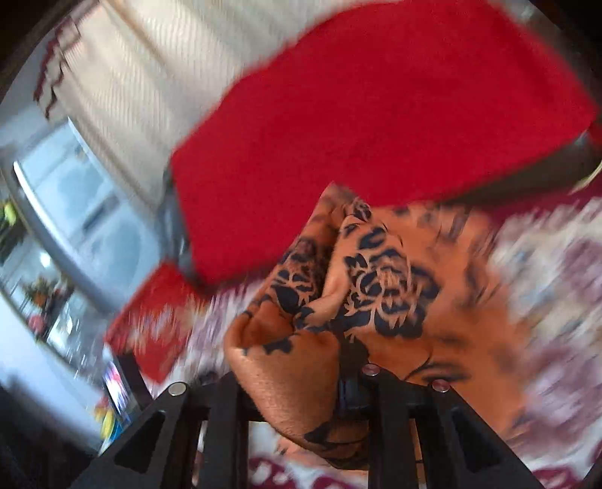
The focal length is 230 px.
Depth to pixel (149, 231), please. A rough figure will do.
987 millimetres from the camera.
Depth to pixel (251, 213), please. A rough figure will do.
536 millimetres from the camera.
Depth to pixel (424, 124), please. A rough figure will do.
318 millimetres from the camera.
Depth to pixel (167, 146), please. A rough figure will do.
766 millimetres from the camera.
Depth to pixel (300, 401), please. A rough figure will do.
67 millimetres from the camera.
